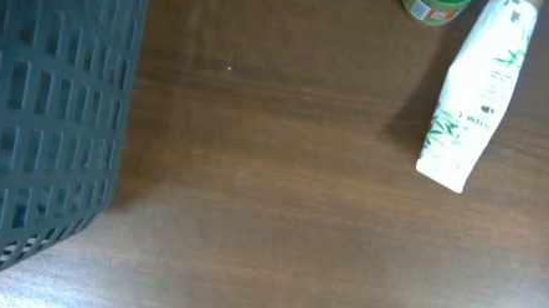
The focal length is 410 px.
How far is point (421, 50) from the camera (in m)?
0.420
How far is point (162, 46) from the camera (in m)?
0.410
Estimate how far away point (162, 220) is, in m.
0.417
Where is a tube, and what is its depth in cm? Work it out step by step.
Location: (487, 63)
Opposite edges: (453, 66), (513, 88)
Apparent span = √((513 - 453)² + (88 - 66)²) = 64 px
Physical span ≈ 6.2 cm
Depth = focal length · physical span / apparent span = 410 · 6.2 / 64 = 39.7 cm
